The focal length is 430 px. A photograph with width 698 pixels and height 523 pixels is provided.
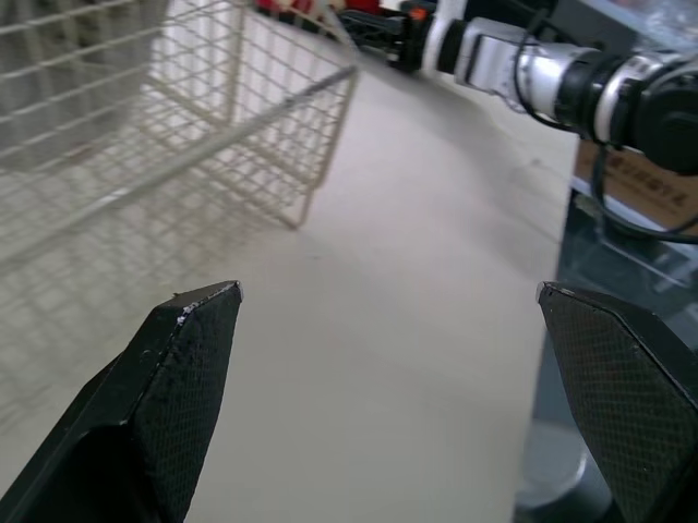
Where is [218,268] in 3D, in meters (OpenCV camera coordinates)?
(-0.070, 0.003, 0.232)

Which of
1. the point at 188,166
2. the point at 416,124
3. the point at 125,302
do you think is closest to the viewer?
the point at 188,166

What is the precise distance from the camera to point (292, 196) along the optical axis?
0.907 ft

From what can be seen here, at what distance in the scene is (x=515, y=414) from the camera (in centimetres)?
22.8

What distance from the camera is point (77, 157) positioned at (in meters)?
0.24

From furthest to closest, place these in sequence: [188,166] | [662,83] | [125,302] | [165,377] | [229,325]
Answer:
[662,83], [125,302], [188,166], [229,325], [165,377]

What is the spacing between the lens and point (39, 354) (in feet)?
0.58

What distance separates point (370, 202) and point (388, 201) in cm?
1.6

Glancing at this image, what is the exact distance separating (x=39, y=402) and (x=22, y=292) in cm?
5.5

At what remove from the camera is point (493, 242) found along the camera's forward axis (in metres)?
0.32

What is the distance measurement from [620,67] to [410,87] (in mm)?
187

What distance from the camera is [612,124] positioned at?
12.34 inches

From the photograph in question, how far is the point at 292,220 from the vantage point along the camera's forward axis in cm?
26.6

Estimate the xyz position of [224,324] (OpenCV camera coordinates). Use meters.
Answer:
(-0.026, 0.013, 0.088)

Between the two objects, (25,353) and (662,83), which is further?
(662,83)

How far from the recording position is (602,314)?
3.04 inches

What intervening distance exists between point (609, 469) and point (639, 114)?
30.1 cm

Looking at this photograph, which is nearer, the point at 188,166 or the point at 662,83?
the point at 188,166

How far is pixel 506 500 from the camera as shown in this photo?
197mm

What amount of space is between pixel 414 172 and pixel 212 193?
16.0 centimetres

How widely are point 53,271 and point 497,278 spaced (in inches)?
10.14

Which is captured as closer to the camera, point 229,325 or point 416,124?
point 229,325

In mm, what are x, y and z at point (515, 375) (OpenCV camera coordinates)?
(95, 64, 245)
